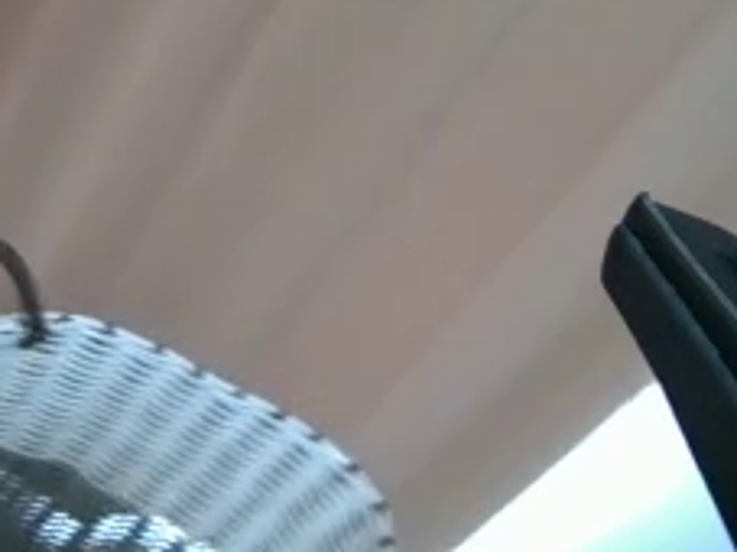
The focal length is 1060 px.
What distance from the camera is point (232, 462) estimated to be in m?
0.739

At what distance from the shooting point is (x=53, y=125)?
865 millimetres

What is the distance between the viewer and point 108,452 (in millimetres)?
755

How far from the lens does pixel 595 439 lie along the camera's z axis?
1.079m

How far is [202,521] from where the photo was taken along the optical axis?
769 millimetres

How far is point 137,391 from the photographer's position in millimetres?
719

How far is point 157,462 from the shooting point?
0.759 meters
